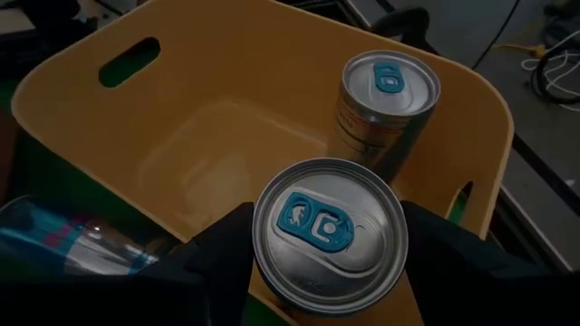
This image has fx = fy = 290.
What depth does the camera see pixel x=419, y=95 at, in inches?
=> 6.2in
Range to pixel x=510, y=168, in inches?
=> 51.0in
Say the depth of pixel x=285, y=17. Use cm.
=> 23.6cm
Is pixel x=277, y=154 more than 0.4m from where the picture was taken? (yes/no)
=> no
